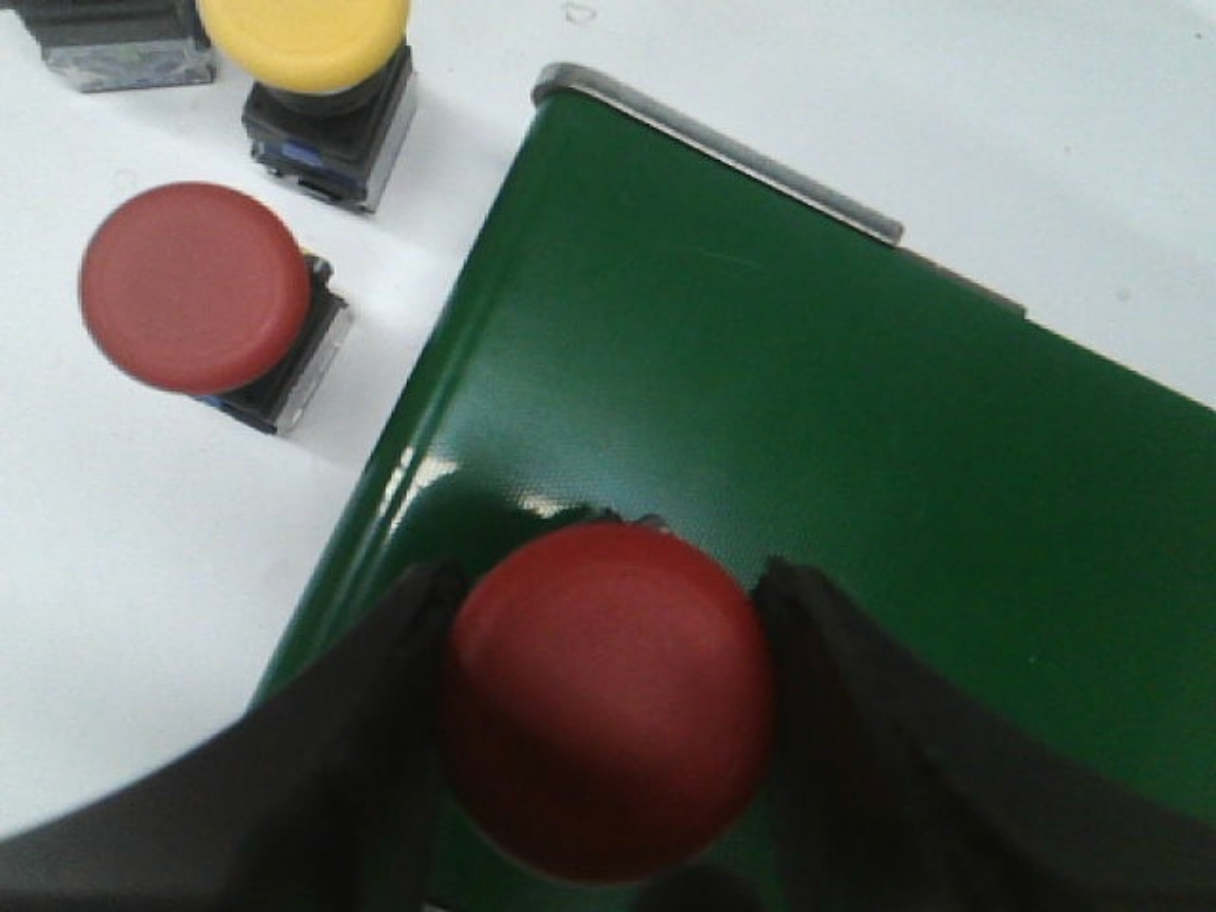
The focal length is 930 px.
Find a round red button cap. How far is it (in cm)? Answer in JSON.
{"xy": [192, 274], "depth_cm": 16.7}
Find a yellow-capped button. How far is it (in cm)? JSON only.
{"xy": [301, 46], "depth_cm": 17.3}
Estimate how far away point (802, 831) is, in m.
0.10
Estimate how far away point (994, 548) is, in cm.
19.3
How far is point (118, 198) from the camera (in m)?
0.24
